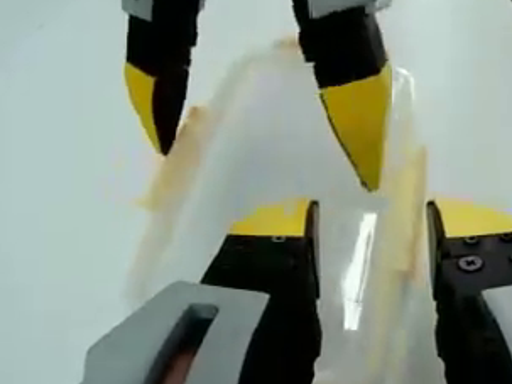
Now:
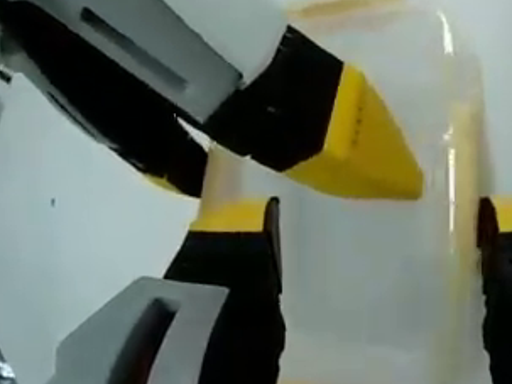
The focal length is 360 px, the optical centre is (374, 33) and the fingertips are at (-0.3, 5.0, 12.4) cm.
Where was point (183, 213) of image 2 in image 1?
[135, 177]
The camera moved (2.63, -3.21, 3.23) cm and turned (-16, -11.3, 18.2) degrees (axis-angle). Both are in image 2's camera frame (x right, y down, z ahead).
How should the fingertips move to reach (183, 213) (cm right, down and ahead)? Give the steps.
Match in image 1: (135, 177)
Lens distortion: too large to triangulate
Depth by eye ≈ 21.8 cm
Right of the camera ≈ -14.4 cm
Down from the camera ≈ 13.6 cm
From the fingertips = (right, down, depth) - fingertips = (-14.4, 13.6, 21.8) - (-0.3, 5.0, 12.4) = (-14.1, 8.6, 9.4) cm
Would closing now pinch that exact spot? no
